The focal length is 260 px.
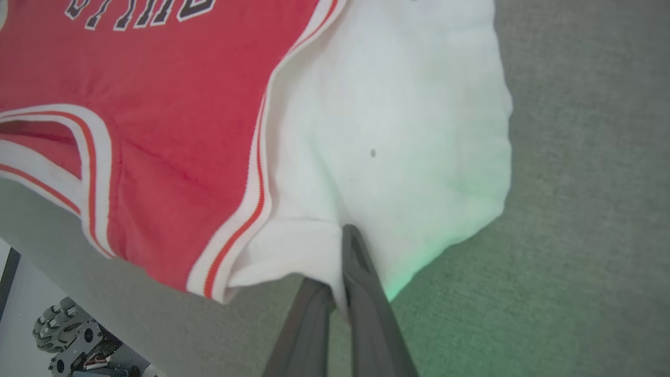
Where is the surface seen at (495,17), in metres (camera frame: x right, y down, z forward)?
(0.075, -0.080, 0.116)

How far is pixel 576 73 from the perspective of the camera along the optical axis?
108 mm

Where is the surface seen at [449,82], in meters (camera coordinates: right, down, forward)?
(0.053, -0.048, 0.116)

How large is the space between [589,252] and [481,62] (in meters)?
0.091

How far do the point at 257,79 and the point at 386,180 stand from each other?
0.300 ft

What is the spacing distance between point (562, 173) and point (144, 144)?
219mm

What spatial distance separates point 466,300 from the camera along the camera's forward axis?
108mm

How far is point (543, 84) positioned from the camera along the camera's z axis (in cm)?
11.0

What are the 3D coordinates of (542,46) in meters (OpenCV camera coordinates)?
(0.095, -0.064, 0.112)

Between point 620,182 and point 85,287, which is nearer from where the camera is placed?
point 620,182

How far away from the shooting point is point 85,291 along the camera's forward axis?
183 mm

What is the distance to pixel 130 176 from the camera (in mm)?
147

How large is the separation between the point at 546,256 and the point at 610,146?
53mm

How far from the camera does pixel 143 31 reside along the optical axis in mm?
172

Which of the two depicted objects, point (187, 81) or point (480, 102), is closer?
point (480, 102)

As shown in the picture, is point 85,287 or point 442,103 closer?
point 442,103

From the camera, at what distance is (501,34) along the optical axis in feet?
0.379

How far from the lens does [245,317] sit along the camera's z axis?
0.462ft

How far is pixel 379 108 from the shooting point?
0.121 m

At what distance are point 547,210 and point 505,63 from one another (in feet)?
0.223

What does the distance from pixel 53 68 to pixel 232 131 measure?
0.605 ft
